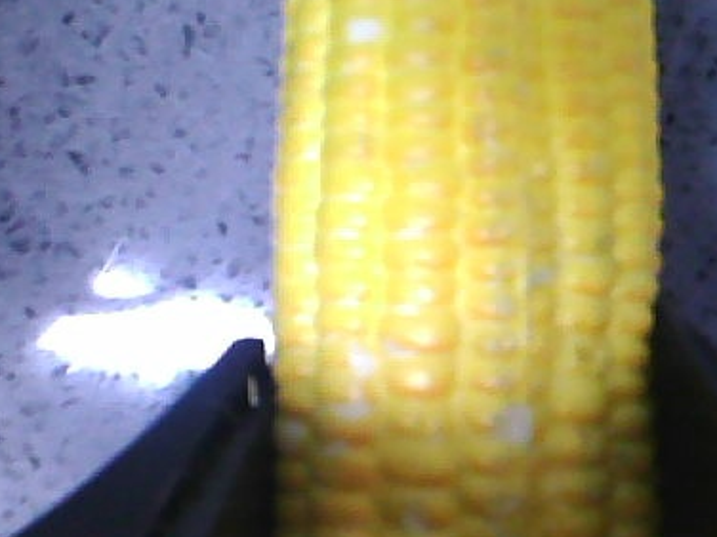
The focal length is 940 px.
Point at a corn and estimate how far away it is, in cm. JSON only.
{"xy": [470, 195], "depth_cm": 9.6}
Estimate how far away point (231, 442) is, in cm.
8.7
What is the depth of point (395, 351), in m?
0.093
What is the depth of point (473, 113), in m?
0.098
